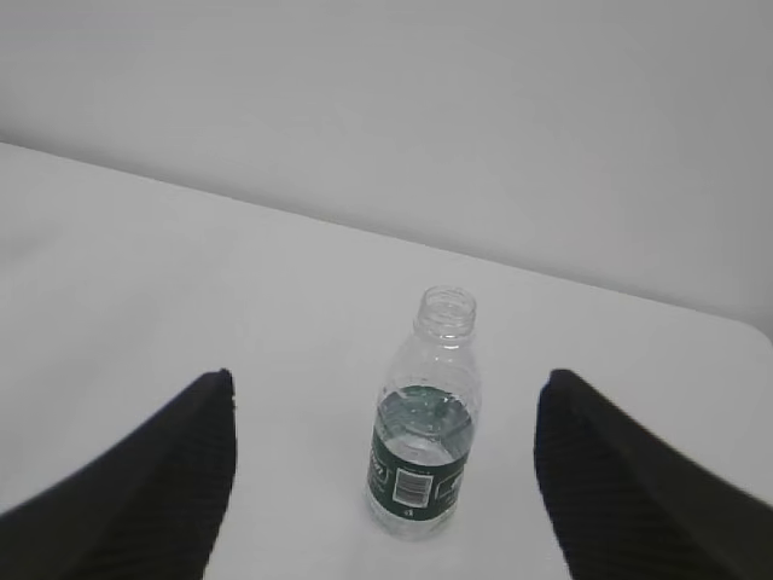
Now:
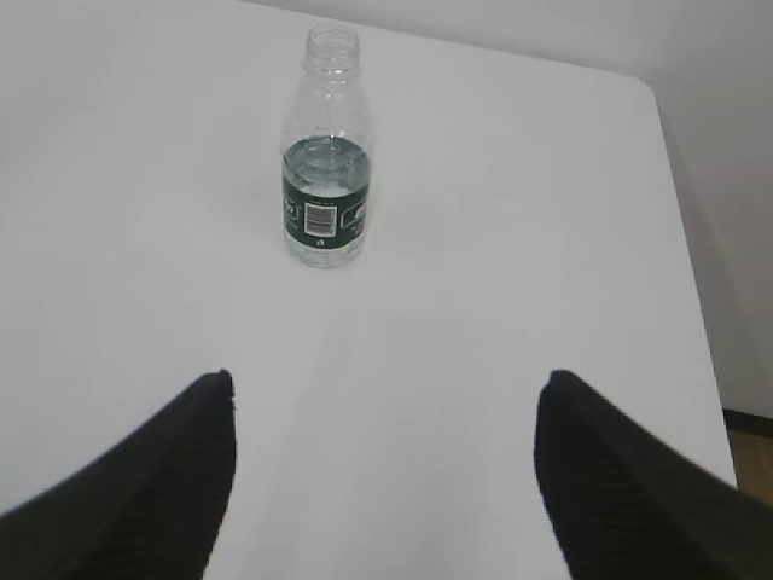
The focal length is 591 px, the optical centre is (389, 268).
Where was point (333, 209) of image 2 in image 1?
[429, 479]
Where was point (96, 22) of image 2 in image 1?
[204, 244]
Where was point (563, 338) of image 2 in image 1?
out of view
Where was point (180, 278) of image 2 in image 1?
[244, 539]
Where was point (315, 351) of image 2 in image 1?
out of view
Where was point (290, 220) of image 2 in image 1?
[376, 481]
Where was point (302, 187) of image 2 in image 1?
[396, 449]
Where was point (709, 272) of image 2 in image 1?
out of view
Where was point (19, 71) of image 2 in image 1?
[124, 288]
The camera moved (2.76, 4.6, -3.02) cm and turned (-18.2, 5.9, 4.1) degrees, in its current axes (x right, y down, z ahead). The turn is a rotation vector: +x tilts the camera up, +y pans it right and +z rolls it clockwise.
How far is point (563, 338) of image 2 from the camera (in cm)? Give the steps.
Match in image 1: out of view, so can't triangulate
Depth ~ 42.8 cm
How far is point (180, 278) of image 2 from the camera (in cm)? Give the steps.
Match in image 1: (244, 539)
Lens distortion: small
Corrected for the turn = (244, 539) rotated by (18.2, -5.9, -4.1) degrees = (206, 350)
Shift in y = 350 - 278 = 72 px
Pixels from centre = 350 - 268 = 82 px
Depth = (focal length * move down - pixels from centre * move ahead) / shift = (591 * 4.6 - 82 * (-3.02)) / 72 = (2718.6 - (-247.64)) / 72 = 2966.24 / 72 = 41.2 cm
